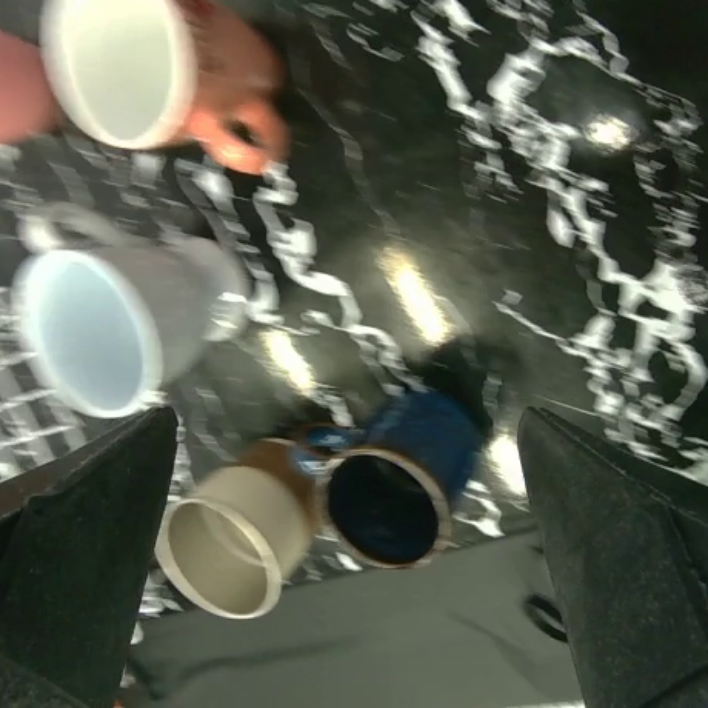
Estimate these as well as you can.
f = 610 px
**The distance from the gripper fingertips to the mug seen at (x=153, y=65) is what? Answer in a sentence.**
The gap between the jaw tips and the mug seen at (x=153, y=65) is about 17.9 cm.

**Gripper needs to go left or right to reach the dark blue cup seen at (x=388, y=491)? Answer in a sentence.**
In the photo, the dark blue cup seen at (x=388, y=491) is found to the right of the gripper.

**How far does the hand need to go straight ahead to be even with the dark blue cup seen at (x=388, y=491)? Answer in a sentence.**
In the pointing direction, the distance still to close between the jaws and the dark blue cup seen at (x=388, y=491) is 6.4 cm.

